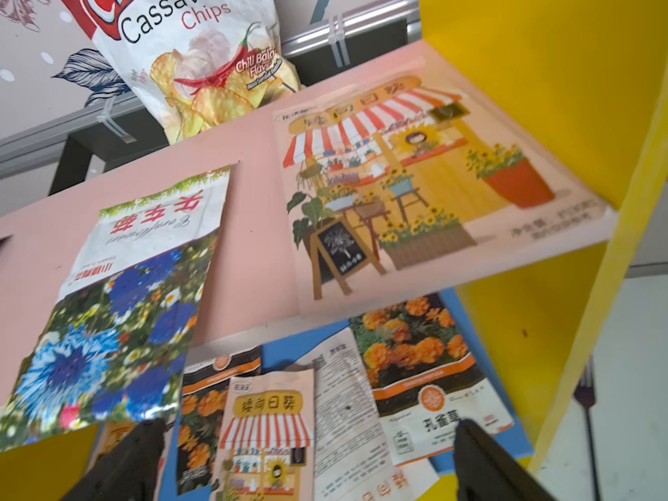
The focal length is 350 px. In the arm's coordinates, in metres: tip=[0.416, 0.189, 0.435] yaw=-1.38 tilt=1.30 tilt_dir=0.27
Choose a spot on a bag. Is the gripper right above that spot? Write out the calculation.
Bag: at (169, 2)
Where the gripper would land: (315, 451)
Gap right in the picture ≈ -0.096 m
Gap up in the picture ≈ 0.293 m
Picture right, in the arm's axes = (cos(yaw), sin(yaw)) = (cos(-1.38), sin(-1.38)) = (0.190, -0.982)
Picture up, in the arm's axes = (-sin(yaw), cos(yaw)) = (0.982, 0.190)
Move = gap right × picture right + gap up × picture up = -0.096 × (0.190, -0.982) + 0.293 × (0.982, 0.190) = (0.269, 0.150) m
New position = tip + move = (0.416, 0.189) + (0.269, 0.150) = (0.685, 0.339) m
Distance to move = √(0.269² + 0.150²) = 0.308 m
Lined up (within 0.02 m)? 0.308 ≥ 0.02, so no
